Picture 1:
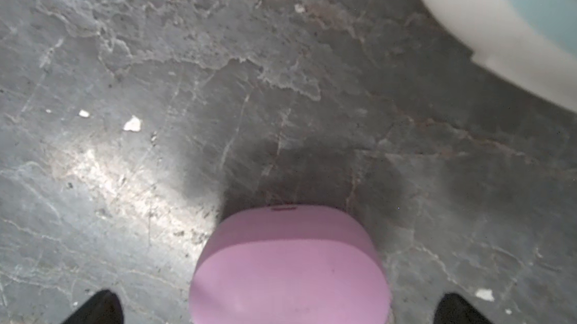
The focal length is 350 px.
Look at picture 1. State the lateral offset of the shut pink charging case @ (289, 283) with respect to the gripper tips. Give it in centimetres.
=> right 0.3 cm
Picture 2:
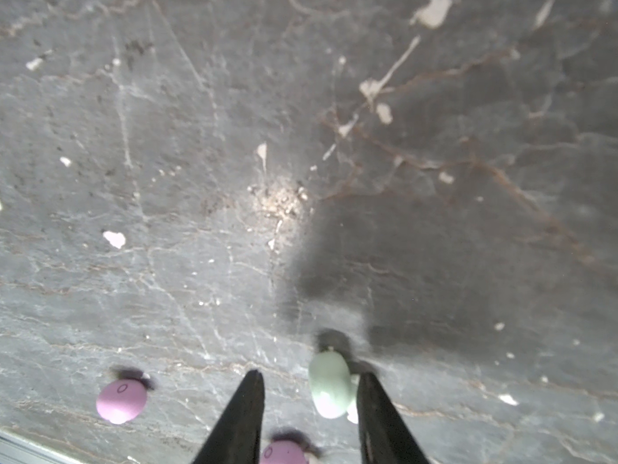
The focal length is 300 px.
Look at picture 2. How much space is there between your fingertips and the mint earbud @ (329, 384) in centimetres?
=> about 0.9 cm
